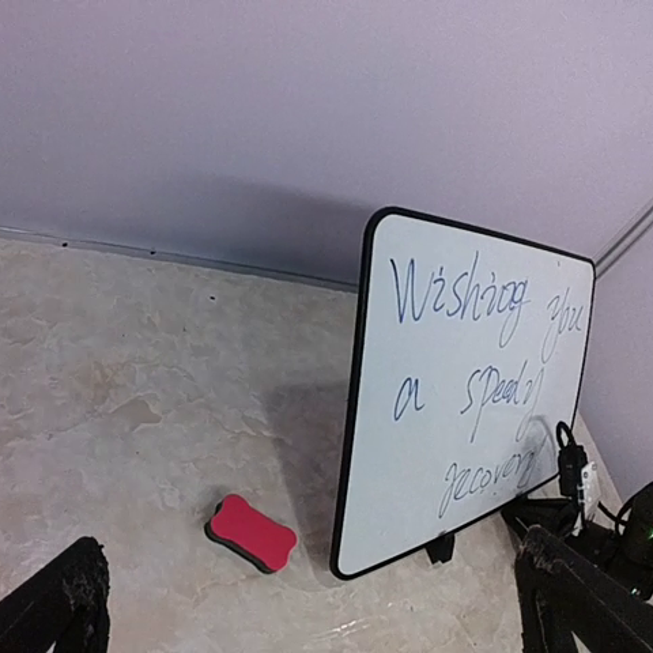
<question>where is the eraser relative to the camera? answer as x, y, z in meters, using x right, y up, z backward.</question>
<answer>-0.051, -0.156, -0.352</answer>
